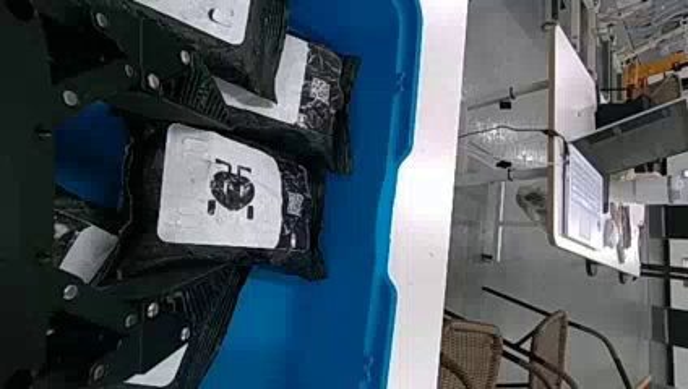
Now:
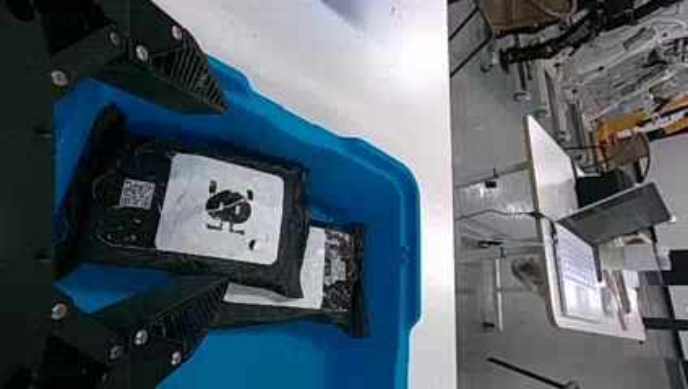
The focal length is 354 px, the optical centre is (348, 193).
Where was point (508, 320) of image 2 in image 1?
[506, 254]
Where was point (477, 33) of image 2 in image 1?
out of view
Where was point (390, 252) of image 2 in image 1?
[382, 81]
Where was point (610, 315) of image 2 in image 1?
[610, 246]
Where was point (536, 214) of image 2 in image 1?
[550, 132]
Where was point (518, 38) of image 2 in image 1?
out of view
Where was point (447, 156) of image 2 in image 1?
[460, 31]
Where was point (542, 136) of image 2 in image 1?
[568, 52]
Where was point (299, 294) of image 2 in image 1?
[272, 97]
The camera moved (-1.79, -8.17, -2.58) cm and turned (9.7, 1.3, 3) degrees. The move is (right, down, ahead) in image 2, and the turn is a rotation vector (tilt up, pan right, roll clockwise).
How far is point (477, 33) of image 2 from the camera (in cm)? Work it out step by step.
In image 1: out of view, so can't triangulate
Depth by eye ≈ 284.7 cm
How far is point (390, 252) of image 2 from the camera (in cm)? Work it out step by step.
In image 1: (382, 81)
Lens distortion: small
With the camera's turn undone = (382, 81) rotated by (-9.7, -1.3, -3) degrees = (369, 143)
Disparity in y = 143 − 252 = -109 px
Pixels from centre = 143 − 193 = -50 px
Depth = (focal length × move down − pixels from centre × move ahead) ÷ disparity = (354 × (-8.17) − (-50) × (-2.58)) ÷ (-109) = (-2892.18 − 129) ÷ (-109) = -3021.18 ÷ (-109) = 27.7 cm
